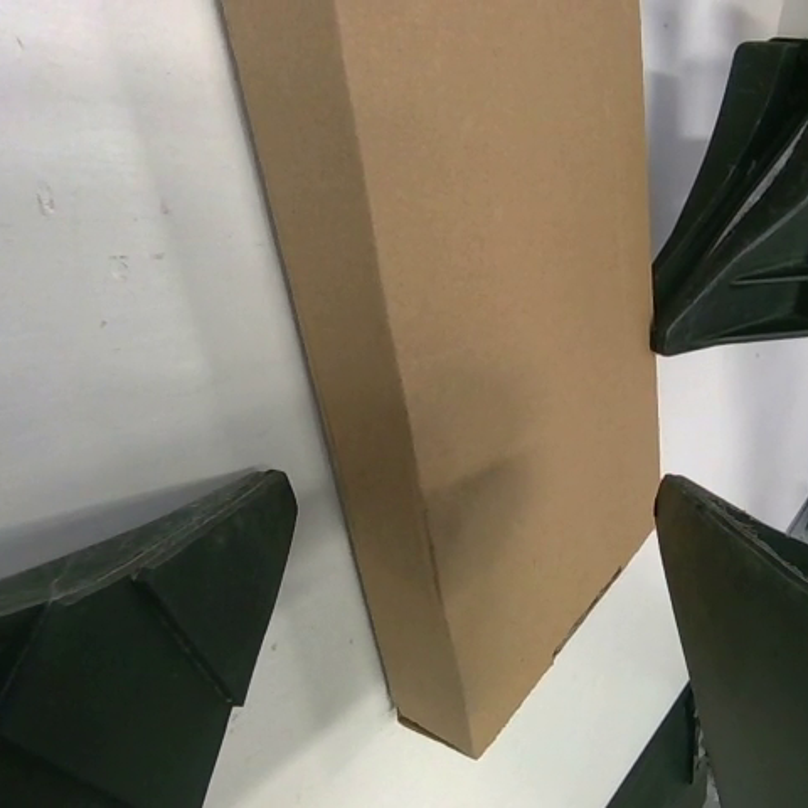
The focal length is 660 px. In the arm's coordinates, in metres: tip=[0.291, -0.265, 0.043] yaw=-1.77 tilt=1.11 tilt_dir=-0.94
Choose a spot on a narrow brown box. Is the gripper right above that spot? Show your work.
Narrow brown box: pixel (451, 143)
Spot straight below the gripper: (448, 477)
Gap right in the image ≈ 0.001 m
Gap up in the image ≈ 0.074 m
Image right, in the arm's axes = (cos(yaw), sin(yaw)) = (cos(-1.77), sin(-1.77)) = (-0.198, -0.980)
Image up, in the arm's axes = (-sin(yaw), cos(yaw)) = (0.980, -0.198)
Move = gap right × image right + gap up × image up = 0.001 × (-0.198, -0.980) + 0.074 × (0.980, -0.198) = (0.072, -0.016) m
New position = tip + move = (0.291, -0.265) + (0.072, -0.016) = (0.363, -0.281) m
Distance to move = √(0.072² + (-0.016)²) = 0.074 m
Lined up (within 0.02 m)? 0.074 ≥ 0.02, so no
